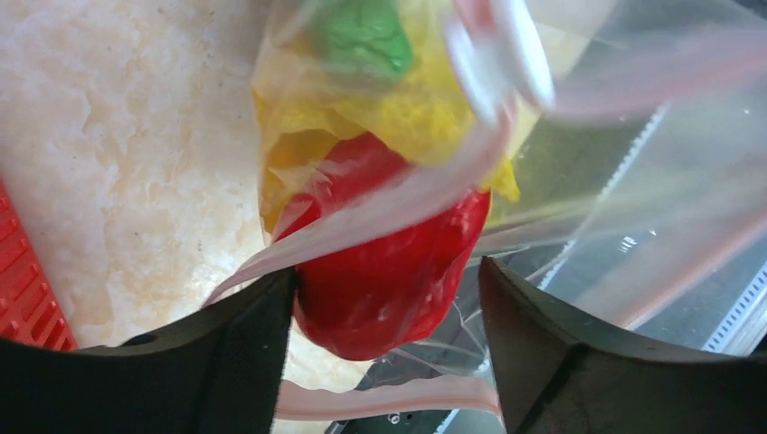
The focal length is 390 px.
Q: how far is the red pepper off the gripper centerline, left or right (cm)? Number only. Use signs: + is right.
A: -0.4
